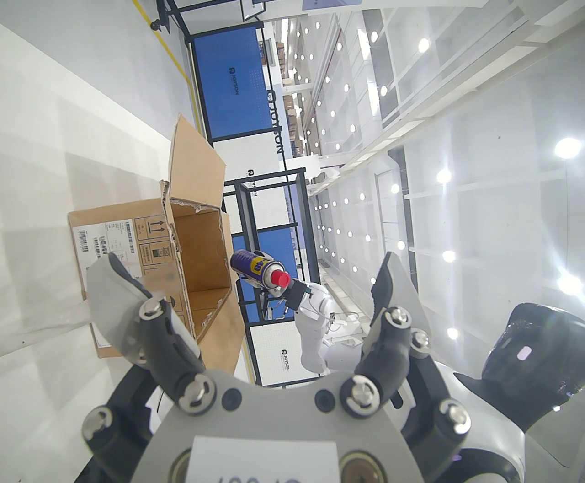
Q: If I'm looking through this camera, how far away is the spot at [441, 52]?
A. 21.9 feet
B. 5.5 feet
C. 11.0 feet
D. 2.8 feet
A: C
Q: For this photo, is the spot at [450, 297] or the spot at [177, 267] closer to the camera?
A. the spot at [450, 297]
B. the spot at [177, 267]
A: B
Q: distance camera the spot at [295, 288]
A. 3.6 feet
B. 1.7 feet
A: B
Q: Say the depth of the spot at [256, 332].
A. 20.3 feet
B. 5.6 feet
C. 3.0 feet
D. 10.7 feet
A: D
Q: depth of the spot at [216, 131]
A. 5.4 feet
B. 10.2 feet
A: B
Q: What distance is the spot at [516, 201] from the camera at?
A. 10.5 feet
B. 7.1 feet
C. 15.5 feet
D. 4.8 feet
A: A
